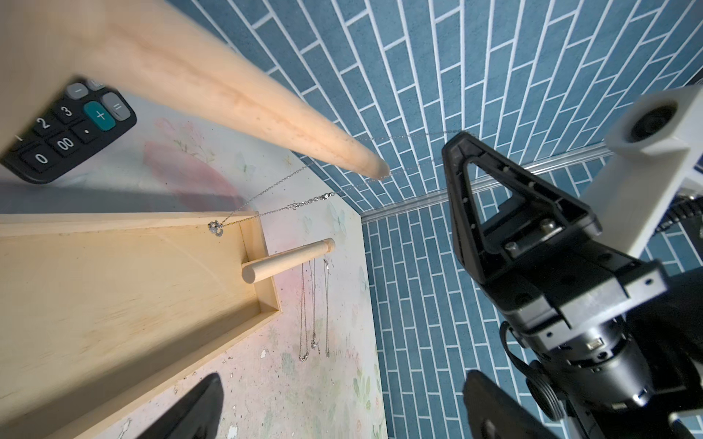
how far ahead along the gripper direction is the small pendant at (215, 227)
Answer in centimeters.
23.6 cm.
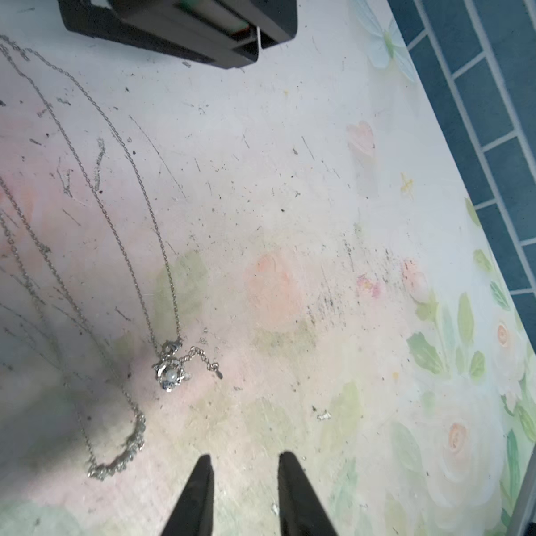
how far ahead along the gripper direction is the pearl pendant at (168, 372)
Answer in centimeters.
5.6 cm.
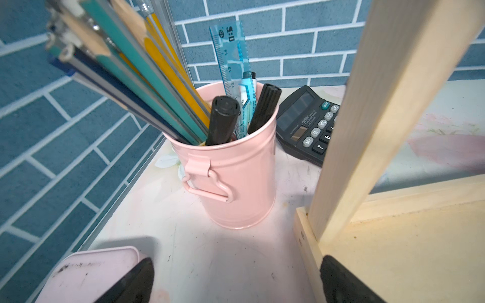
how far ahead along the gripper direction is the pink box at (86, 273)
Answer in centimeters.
3.3 cm.
